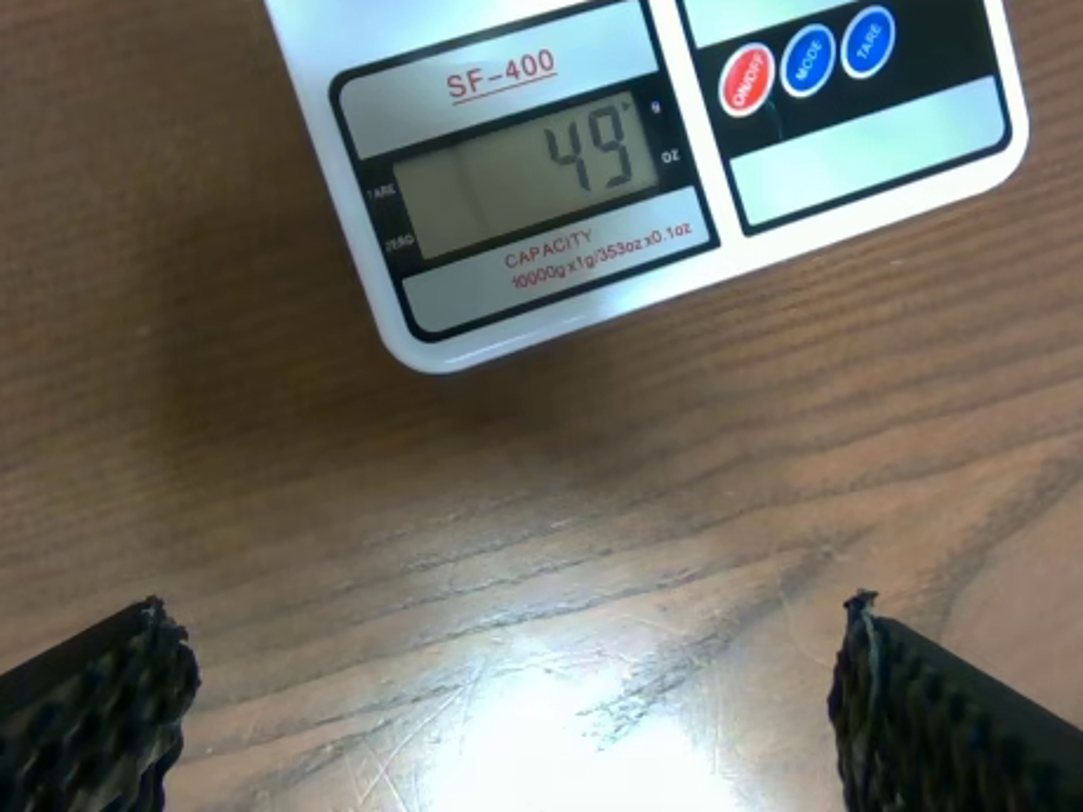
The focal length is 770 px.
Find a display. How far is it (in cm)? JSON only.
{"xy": [568, 161], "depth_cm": 15.4}
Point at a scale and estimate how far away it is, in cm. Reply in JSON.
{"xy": [610, 130], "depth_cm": 15.5}
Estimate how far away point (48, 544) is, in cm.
15.7
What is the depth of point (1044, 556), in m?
0.18
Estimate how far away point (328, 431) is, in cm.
16.4
